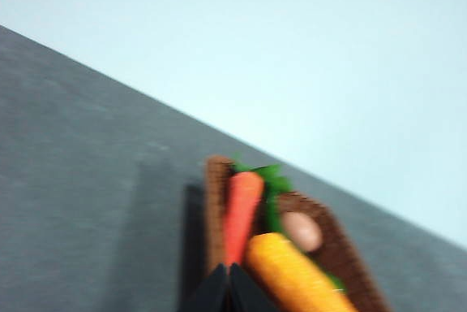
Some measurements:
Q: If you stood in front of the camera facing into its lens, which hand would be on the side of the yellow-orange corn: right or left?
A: left
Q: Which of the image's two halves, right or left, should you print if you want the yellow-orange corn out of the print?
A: left
